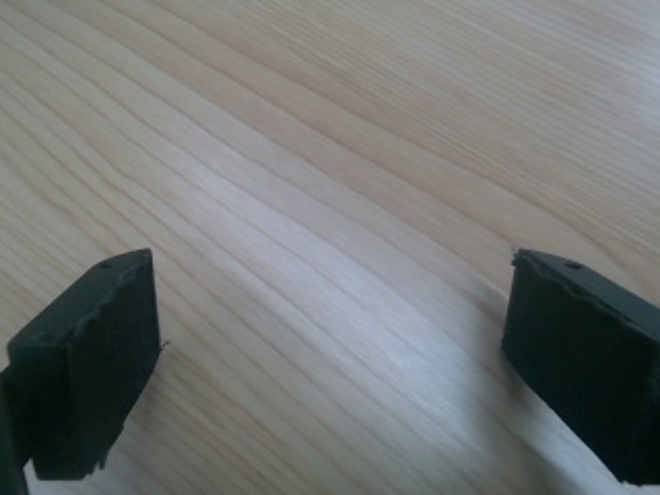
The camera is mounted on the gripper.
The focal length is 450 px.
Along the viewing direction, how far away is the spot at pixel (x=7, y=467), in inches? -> 1.7 in
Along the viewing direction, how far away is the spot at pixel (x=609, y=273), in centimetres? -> 11.3 cm
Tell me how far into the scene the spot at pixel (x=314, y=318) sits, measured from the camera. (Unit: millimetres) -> 108 mm
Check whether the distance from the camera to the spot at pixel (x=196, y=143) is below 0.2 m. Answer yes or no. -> Yes
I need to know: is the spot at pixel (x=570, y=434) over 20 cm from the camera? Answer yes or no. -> No
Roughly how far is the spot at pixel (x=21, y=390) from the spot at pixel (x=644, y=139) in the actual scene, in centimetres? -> 15.5 cm
